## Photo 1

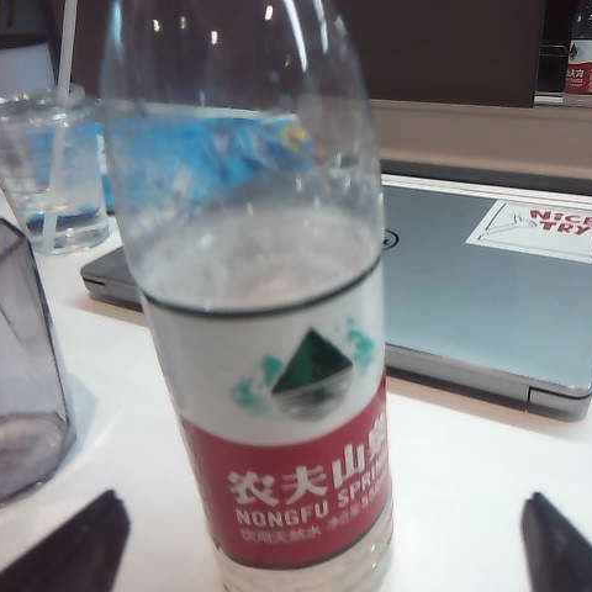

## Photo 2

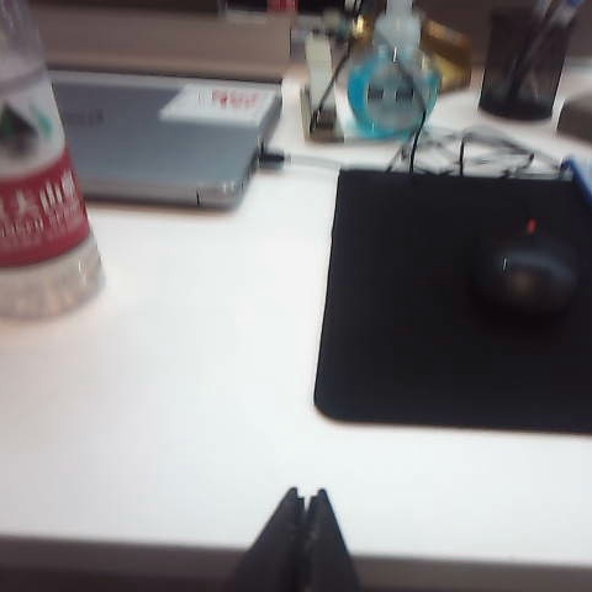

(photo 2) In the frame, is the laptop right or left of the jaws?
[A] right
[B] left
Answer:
B
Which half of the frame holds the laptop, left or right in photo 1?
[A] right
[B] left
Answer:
A
